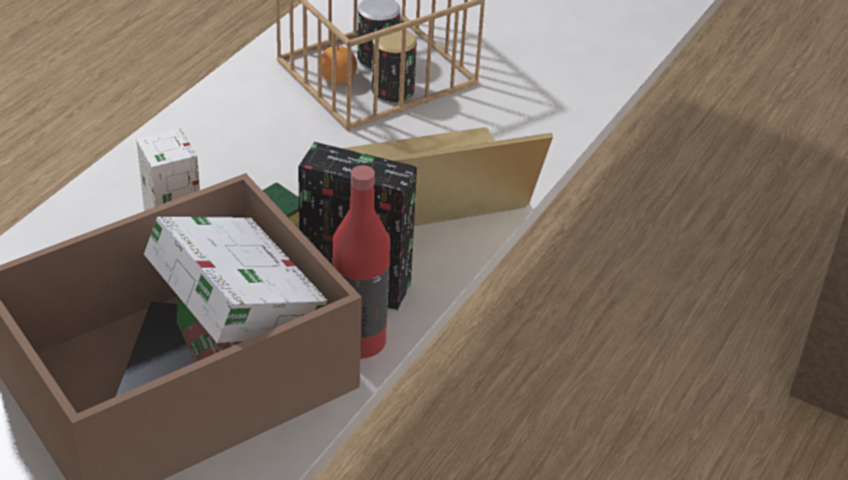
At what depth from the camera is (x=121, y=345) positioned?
6.609 ft

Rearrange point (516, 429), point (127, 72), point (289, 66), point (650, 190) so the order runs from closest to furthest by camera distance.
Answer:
point (289, 66)
point (516, 429)
point (650, 190)
point (127, 72)

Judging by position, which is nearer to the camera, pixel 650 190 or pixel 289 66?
pixel 289 66

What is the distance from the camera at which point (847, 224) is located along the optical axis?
8.819 ft

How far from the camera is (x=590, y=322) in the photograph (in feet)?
10.31

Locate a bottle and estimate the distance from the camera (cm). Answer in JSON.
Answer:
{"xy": [365, 260], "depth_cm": 189.8}

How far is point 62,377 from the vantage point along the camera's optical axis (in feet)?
6.45

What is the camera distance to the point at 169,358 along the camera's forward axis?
1955mm

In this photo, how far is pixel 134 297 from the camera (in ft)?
6.71

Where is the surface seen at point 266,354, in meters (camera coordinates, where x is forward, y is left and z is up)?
(1.821, 0.198, -0.144)

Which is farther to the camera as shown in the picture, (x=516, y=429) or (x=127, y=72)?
(x=127, y=72)

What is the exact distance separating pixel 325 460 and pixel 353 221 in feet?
1.04

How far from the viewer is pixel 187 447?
183.6 centimetres

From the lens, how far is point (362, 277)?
6.292 ft

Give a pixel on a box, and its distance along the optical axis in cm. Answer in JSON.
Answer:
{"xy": [230, 275], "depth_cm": 184.5}

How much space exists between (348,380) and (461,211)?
39.9cm

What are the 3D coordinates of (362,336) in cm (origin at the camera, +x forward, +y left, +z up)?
(199.0, 8.4, -13.2)

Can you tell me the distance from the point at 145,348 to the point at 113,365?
2.22 inches

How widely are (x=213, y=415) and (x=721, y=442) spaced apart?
1386mm
